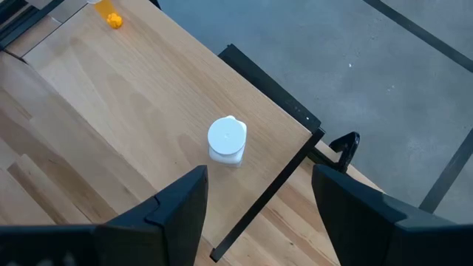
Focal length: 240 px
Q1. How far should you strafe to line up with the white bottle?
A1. Left by 2.7 cm

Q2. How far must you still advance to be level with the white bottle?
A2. About 12.8 cm

